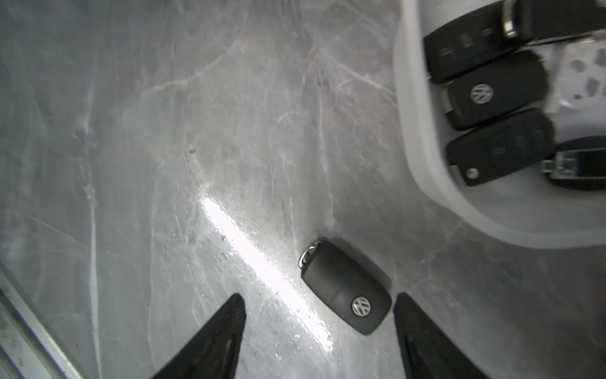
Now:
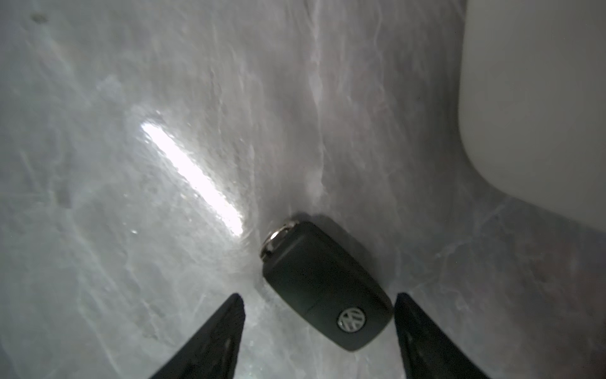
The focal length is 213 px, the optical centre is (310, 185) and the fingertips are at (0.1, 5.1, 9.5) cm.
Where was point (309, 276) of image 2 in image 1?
[330, 276]
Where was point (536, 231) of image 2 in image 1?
[497, 237]
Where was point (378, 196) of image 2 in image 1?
[371, 221]
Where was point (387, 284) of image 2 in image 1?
[388, 285]
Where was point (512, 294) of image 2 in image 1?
[494, 291]
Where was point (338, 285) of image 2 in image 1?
[349, 281]
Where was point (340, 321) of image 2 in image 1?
[353, 307]
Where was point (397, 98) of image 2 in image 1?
[372, 161]
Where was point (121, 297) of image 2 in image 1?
[215, 302]
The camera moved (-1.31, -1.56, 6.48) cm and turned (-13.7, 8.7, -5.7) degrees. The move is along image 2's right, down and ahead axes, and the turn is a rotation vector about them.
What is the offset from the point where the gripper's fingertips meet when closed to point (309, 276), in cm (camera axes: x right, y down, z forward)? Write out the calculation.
In image 1: (330, 276)
Lens distortion: small
Corrected for the turn = (330, 276) rotated by (13.7, -8.7, 5.7) degrees = (291, 220)
Parallax in y = 220 − 276 = -56 px
Pixels from centre = 220 − 185 = 35 px
Depth = (focal length × move down − pixels from centre × move ahead) / parallax = (213 × (-1.56) − 35 × 6.48) / (-56) = (-332.28 − 226.8) / (-56) = -559.08 / (-56) = 10.0 cm
Right of the camera ≈ 0.0 cm
Down from the camera ≈ 4.0 cm
From the fingertips = (right, down, depth) − fingertips = (0.0, 4.0, 10.0) − (0.1, 5.1, 9.5) = (-0.1, -1.1, 0.5) cm
Would the fingertips close on that exact spot? maybe
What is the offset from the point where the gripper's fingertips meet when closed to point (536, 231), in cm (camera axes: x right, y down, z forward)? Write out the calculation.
In image 1: (497, 237)
Lens distortion: small
Corrected for the turn = (497, 237) rotated by (13.7, -8.7, 5.7) degrees = (438, 197)
Parallax in x = 438 − 536 = -98 px
Pixels from centre = 438 − 310 = 128 px
Depth = (focal length × move right − pixels from centre × move ahead) / parallax = (213 × (-1.31) − 128 × 6.48) / (-98) = (-279.03 − 829.44) / (-98) = -1108.47 / (-98) = 11.3 cm
Right of the camera = (x − centre x) × depth / focal length = (536 − 310) × 11.3 / 213 = 12.0 cm
Down from the camera = (y − centre y) × depth / focal length = (231 − 185) × 11.3 / 213 = 2.4 cm
From the fingertips = (right, down, depth) − fingertips = (12.0, 2.4, 11.3) − (0.1, 5.1, 9.5) = (11.9, -2.7, 1.8) cm
Would the fingertips close on that exact spot? no
